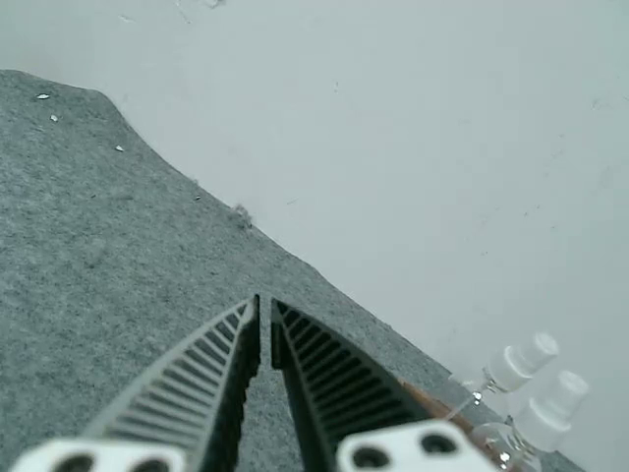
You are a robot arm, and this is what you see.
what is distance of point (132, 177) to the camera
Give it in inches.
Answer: That's 17.9 in.
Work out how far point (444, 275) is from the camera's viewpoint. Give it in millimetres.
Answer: Estimated at 537 mm.
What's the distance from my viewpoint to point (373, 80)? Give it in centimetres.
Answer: Maybe 49.9 cm.
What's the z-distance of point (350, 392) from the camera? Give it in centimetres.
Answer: That's 9.2 cm.
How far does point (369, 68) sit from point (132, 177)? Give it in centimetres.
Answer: It's about 28.2 cm.
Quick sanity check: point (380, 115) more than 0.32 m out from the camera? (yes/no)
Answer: Yes
